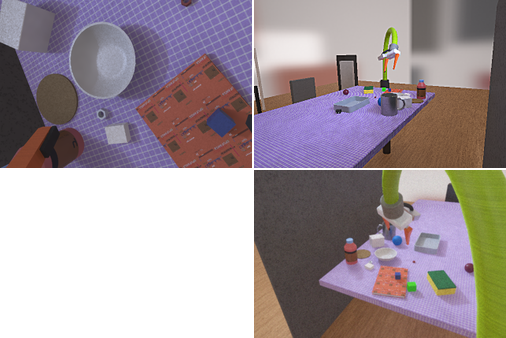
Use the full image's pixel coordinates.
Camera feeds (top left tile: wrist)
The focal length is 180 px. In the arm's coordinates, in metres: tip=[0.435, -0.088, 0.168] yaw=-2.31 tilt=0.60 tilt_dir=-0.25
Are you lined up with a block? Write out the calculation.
Block: at (220, 122)
Spot straight below the gripper: (184, 89)
Gap right in the picture ≈ 0.041 m
Gap up in the picture ≈ -0.037 m
Picture right, in the arm's axes = (cos(yaw), sin(yaw)) = (cos(-2.31), sin(-2.31)) = (-0.674, -0.739)
Picture up, in the arm's axes = (-sin(yaw), cos(yaw)) = (0.739, -0.674)
Move = gap right * picture right + gap up * picture up = 0.041 * (-0.674, -0.739) + (-0.037) * (0.739, -0.674) = (-0.055, -0.005) m
Target = tip + move = (0.435, -0.088) + (-0.055, -0.005) = (0.380, -0.093) m
Length of the move = sqrt((-0.055)^2 + (-0.005)^2) = 0.055 m
Lined up (within 0.02 m)? 0.055 >= 0.02, so no
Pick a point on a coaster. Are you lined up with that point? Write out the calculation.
Coaster: at (57, 99)
Spot straight below the gripper: (184, 89)
Gap right in the picture ≈ -0.227 m
Gap up in the picture ≈ -0.009 m
Picture right, in the arm's axes = (cos(yaw), sin(yaw)) = (cos(-2.31), sin(-2.31)) = (-0.674, -0.739)
Picture up, in the arm's axes = (-sin(yaw), cos(yaw)) = (0.739, -0.674)
Move = gap right * picture right + gap up * picture up = -0.227 * (-0.674, -0.739) + (-0.009) * (0.739, -0.674) = (0.146, 0.174) m
Target = tip + move = (0.435, -0.088) + (0.146, 0.174) = (0.581, 0.086) m
Length of the move = sqrt(0.146^2 + 0.174^2) = 0.227 m
Lined up (within 0.02 m)? 0.227 >= 0.02, so no
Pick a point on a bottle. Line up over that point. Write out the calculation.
Bottle: at (64, 149)
Spot straight below the gripper: (184, 89)
Gap right in the picture ≈ -0.181 m
Gap up in the picture ≈ -0.082 m
Picture right, in the arm's axes = (cos(yaw), sin(yaw)) = (cos(-2.31), sin(-2.31)) = (-0.674, -0.739)
Picture up, in the arm's axes = (-sin(yaw), cos(yaw)) = (0.739, -0.674)
Move = gap right * picture right + gap up * picture up = -0.181 * (-0.674, -0.739) + (-0.082) * (0.739, -0.674) = (0.061, 0.189) m
Target = tip + move = (0.435, -0.088) + (0.061, 0.189) = (0.496, 0.101) m
Length of the move = sqrt(0.061^2 + 0.189^2) = 0.199 m
Already lined up (within 0.02 m)? 0.199 >= 0.02, so no
